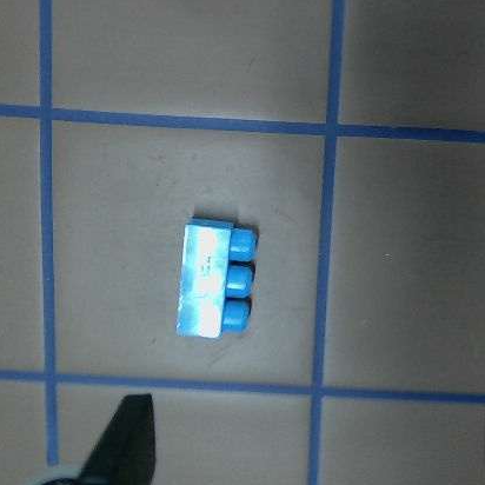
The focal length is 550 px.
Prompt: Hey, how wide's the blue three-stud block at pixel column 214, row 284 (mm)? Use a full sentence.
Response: The physical width of the blue three-stud block at pixel column 214, row 284 comes out to 57 millimeters.

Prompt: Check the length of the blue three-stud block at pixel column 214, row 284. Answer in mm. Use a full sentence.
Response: From one end to the other, the blue three-stud block at pixel column 214, row 284 is roughly 98 millimeters.

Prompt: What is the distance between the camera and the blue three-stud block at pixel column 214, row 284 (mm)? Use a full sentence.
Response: Seen from the camera, the blue three-stud block at pixel column 214, row 284 lies at a depth of 449 millimeters.

